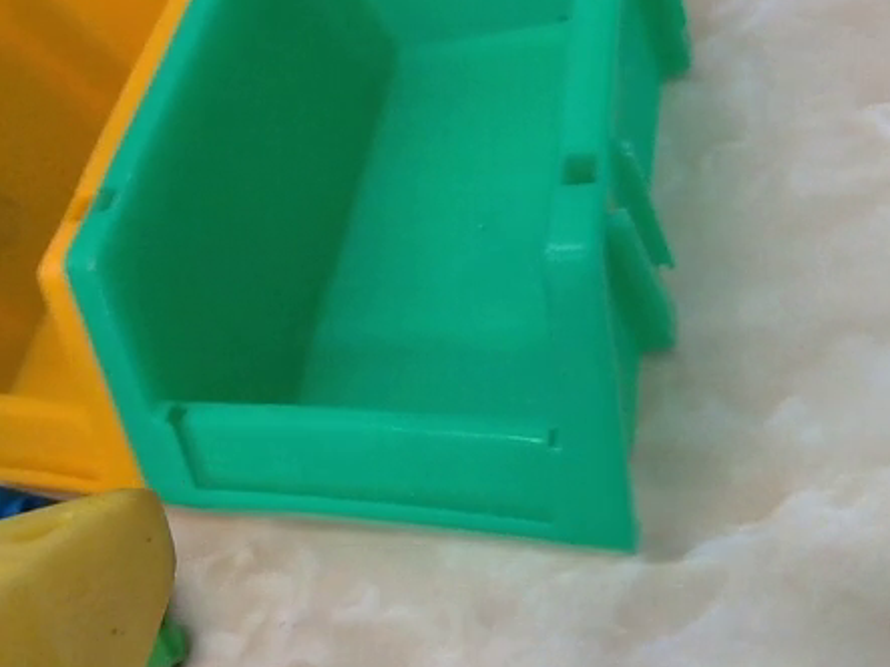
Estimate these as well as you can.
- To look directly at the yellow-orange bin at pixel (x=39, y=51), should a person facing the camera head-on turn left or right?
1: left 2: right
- 2
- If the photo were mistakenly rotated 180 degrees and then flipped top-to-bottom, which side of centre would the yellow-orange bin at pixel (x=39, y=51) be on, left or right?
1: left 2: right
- 2
